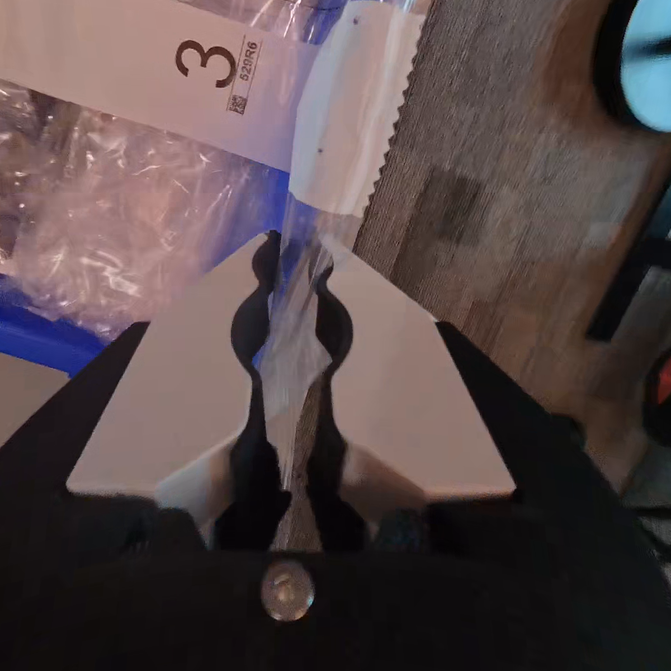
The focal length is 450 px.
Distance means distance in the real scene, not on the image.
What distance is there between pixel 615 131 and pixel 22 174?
1.35 metres

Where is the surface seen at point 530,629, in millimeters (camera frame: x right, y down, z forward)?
(20, 30, 53)

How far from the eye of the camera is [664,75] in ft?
3.42

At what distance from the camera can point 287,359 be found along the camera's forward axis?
148 millimetres

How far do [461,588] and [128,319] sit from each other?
0.18 meters

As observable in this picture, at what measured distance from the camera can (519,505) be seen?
6.8cm

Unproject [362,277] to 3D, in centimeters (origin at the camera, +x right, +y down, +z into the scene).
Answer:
(0.6, -1.5, 11.0)

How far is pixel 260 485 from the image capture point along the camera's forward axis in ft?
0.81

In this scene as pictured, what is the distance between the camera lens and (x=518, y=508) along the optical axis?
0.07 m

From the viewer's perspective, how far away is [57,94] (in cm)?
14.1

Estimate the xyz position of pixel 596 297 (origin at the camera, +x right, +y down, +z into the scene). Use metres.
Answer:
(0.723, -0.120, 1.342)

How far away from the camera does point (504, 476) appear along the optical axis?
0.234ft

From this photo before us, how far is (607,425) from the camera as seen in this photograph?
157.5 centimetres

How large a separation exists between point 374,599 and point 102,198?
16.7cm

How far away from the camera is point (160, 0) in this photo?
0.422ft
